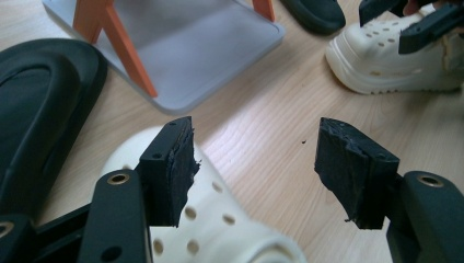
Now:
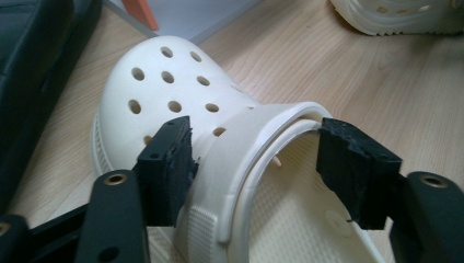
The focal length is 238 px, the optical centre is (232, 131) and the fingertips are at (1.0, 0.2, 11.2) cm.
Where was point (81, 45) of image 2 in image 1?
[85, 113]
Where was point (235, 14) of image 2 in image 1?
[233, 75]
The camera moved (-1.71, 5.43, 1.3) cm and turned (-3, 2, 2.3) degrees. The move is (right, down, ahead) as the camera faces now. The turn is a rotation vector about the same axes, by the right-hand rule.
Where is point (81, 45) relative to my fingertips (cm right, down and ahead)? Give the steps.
Same point in image 1: (85, 113)
Lens distortion: small
Without the rotation = (85, 113) rotated by (3, -2, -2.3) degrees = (72, 106)
Parallax in y = 106 - 45 = 61 px
Pixels from centre = 106 - 131 = -25 px
Depth = (focal length · move down - pixels from centre · move ahead) / parallax = (238 · 5.43 - (-25) · 1.3) / 61 = (1292.34 - (-32.5)) / 61 = 1324.84 / 61 = 21.7 cm
Right of the camera = (x - centre x) · depth / focal length = (81 - 232) · 21.7 / 238 = -13.8 cm
Down from the camera = (y - centre y) · depth / focal length = (45 - 131) · 21.7 / 238 = -7.8 cm
Offset = (right, down, depth) - fingertips = (-13.8, -7.8, 21.7) - (1.0, 0.2, 11.2) = (-14.8, -8.0, 10.5) cm
Would closing now pinch that exact spot? no
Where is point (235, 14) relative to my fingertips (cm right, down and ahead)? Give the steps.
Same point in image 1: (233, 75)
Lens distortion: small
Without the rotation = (233, 75) rotated by (3, -2, -2.3) degrees = (222, 62)
Parallax in y = 62 - 14 = 48 px
Pixels from centre = 62 - 131 = -69 px
Depth = (focal length · move down - pixels from centre · move ahead) / parallax = (238 · 5.43 - (-69) · 1.3) / 48 = (1292.34 - (-89.7)) / 48 = 1382.04 / 48 = 28.8 cm
Right of the camera = (x - centre x) · depth / focal length = (235 - 232) · 28.8 / 238 = 0.4 cm
Down from the camera = (y - centre y) · depth / focal length = (14 - 131) · 28.8 / 238 = -14.2 cm
Offset = (right, down, depth) - fingertips = (0.4, -14.2, 28.8) - (1.0, 0.2, 11.2) = (-0.6, -14.4, 17.6) cm
Would closing now pinch that exact spot? no
